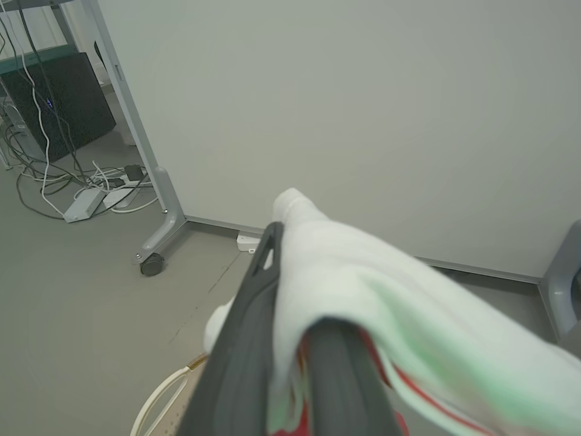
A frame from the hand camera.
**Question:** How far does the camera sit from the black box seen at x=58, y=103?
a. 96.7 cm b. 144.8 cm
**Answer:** b. 144.8 cm

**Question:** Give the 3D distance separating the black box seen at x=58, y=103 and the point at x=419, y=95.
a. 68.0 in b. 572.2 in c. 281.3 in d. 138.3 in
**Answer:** a. 68.0 in

